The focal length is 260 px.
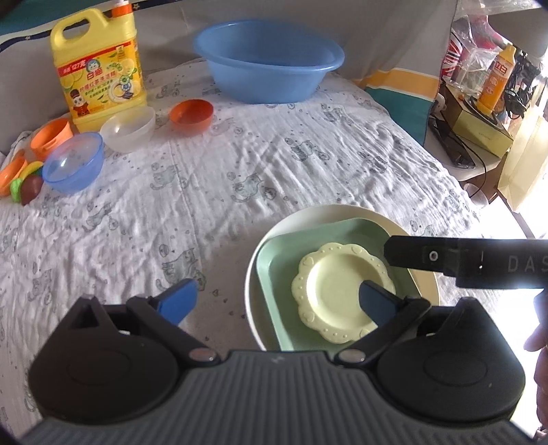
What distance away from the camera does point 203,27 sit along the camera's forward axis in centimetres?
41.9

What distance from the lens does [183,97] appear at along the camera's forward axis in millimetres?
416

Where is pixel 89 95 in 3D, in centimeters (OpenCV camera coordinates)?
(-30.8, -20.4, 29.6)

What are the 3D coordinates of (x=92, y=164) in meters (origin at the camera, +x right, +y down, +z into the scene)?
(-0.236, -0.070, 0.260)

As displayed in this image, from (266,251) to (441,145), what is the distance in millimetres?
515

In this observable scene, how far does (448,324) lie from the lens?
0.211 ft

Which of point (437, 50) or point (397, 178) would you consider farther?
point (437, 50)

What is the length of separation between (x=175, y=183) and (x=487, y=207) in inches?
54.47

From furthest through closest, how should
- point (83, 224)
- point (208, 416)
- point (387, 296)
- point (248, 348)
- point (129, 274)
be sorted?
point (83, 224), point (129, 274), point (248, 348), point (387, 296), point (208, 416)

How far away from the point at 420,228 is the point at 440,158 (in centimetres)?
30.0

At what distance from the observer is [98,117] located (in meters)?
0.334

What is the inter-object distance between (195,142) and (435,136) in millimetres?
535

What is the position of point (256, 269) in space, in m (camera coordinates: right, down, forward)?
(-0.017, 0.043, 0.216)

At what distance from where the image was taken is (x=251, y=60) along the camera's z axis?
1.616 ft

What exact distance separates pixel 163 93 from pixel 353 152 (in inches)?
14.33

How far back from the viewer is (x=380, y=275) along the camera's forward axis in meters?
0.225

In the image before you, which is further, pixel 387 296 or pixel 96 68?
pixel 96 68

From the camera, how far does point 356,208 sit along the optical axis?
0.858ft

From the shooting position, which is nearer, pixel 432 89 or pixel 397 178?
pixel 397 178

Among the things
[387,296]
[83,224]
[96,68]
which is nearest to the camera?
[387,296]

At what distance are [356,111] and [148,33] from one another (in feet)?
1.532

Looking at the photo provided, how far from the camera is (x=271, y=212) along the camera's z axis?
27.8cm

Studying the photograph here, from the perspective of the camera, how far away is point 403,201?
30.1 centimetres
